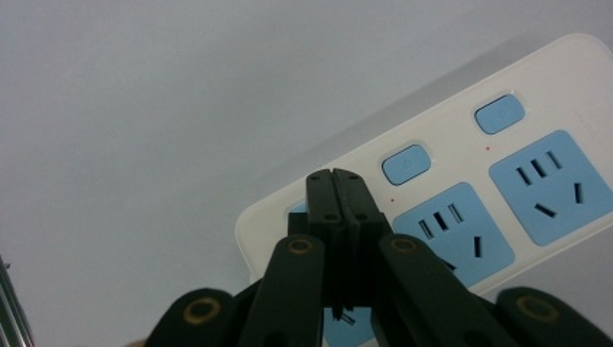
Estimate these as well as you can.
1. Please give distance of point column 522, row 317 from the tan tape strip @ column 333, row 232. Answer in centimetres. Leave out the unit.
not in the image
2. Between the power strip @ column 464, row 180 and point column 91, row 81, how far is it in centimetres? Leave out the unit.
20.5
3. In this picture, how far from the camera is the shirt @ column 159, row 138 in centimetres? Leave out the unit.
not in the image
